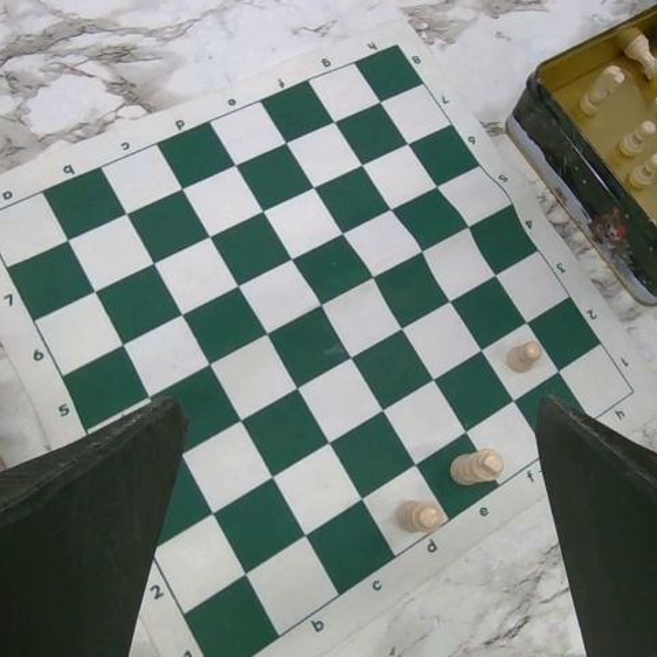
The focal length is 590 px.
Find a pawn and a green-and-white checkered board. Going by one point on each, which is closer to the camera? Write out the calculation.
Pawn: pixel (419, 513), depth ≈ 29.6 cm
Green-and-white checkered board: pixel (282, 259), depth ≈ 36.9 cm
Compare the depths: 29.6 < 36.9
Closer to the camera: pawn
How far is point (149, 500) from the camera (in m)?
0.127
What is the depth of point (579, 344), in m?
0.386
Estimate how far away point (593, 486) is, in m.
0.109
